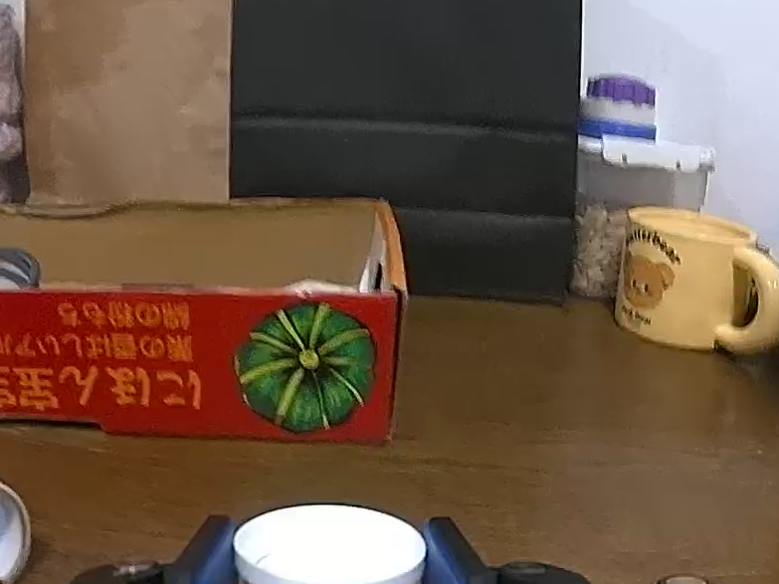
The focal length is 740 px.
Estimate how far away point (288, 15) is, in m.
0.49
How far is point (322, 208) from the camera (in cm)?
50.3
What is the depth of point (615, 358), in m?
0.43
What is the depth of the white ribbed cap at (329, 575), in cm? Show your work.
Physical size ≈ 3.1 cm
Edge pixels: (240, 575), (420, 575)
Size in pixels = 420 - 240 = 180 px
Depth = focal length * physical size / size in pixels = 740 * 3.1 / 180 = 12.7 cm
